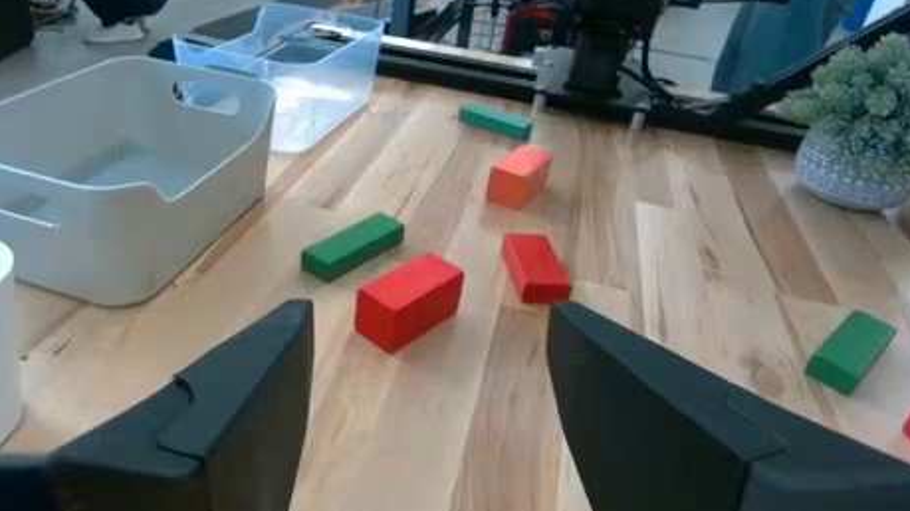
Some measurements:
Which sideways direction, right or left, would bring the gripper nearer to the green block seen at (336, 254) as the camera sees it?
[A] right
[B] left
B

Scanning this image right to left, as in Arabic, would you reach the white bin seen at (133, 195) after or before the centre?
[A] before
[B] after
B

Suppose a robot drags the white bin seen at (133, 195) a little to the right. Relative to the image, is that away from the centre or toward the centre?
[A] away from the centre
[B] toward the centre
B

